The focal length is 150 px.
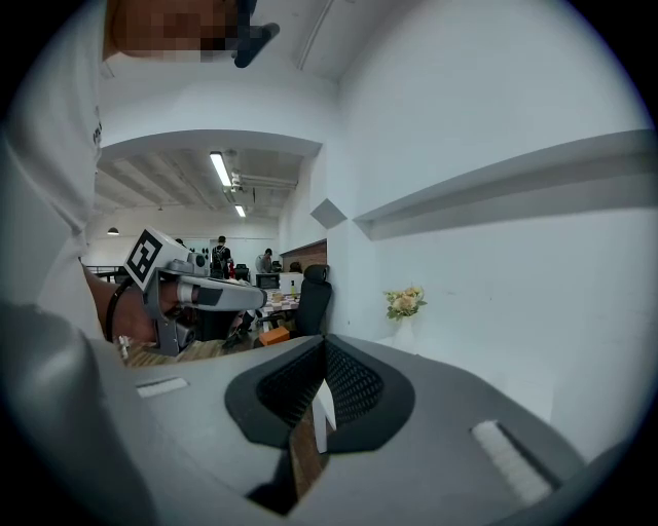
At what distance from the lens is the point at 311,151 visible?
48.73 inches

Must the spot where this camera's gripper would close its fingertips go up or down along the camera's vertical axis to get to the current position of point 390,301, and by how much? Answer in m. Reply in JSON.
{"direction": "down", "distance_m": 0.149}

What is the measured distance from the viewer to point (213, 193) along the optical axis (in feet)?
14.10

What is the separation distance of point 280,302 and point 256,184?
8.666ft

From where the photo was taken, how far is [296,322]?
153.7 cm

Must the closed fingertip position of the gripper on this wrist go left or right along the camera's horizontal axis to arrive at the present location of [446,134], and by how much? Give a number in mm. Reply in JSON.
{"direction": "right", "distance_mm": 475}

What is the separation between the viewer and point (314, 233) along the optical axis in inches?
82.93

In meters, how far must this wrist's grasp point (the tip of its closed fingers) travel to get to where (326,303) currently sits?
1.16

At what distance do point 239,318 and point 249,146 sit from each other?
1509 mm

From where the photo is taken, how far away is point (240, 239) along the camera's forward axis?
509.6 cm

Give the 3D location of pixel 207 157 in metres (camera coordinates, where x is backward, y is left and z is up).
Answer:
(-2.532, 2.654, 2.230)

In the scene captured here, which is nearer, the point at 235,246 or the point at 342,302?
the point at 342,302

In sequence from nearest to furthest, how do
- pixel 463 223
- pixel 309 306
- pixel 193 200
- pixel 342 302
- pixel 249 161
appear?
pixel 463 223 → pixel 342 302 → pixel 309 306 → pixel 249 161 → pixel 193 200

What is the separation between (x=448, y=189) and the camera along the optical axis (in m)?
0.53

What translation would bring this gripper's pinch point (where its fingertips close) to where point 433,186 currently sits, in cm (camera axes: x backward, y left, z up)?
(-41.8, -43.8, 34.7)

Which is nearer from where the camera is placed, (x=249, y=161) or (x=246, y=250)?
(x=249, y=161)

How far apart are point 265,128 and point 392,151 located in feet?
3.18

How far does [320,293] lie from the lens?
1331 millimetres

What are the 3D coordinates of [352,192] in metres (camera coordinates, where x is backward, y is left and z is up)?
(-1.078, -0.181, 0.485)

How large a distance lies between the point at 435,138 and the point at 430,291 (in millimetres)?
709

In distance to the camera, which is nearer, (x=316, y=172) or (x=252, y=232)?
(x=316, y=172)

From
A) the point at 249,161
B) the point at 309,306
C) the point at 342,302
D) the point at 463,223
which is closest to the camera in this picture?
the point at 463,223

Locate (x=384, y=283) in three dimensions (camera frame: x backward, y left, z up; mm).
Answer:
(-1016, -387, -168)

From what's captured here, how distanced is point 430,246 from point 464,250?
0.578ft

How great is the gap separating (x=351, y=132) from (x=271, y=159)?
7.929ft

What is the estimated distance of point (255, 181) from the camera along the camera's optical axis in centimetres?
280.5

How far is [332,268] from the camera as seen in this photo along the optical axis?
1.34 m
